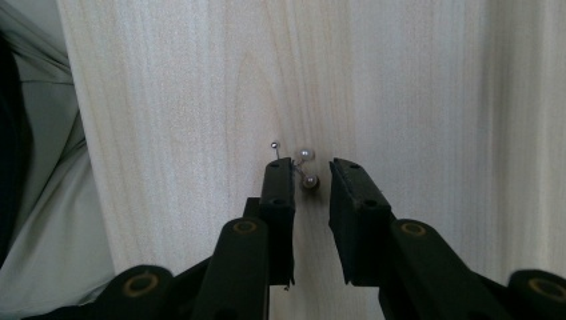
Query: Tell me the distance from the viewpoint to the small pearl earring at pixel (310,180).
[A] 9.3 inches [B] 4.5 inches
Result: [B] 4.5 inches
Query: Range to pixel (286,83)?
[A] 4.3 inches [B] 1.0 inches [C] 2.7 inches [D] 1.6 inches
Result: [A] 4.3 inches
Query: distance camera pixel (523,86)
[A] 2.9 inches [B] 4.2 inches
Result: [B] 4.2 inches
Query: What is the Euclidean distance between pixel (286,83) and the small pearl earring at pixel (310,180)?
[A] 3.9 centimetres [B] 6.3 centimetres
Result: [A] 3.9 centimetres
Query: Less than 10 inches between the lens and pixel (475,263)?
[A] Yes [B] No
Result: [A] Yes
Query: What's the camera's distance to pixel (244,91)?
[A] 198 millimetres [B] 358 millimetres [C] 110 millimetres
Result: [C] 110 millimetres
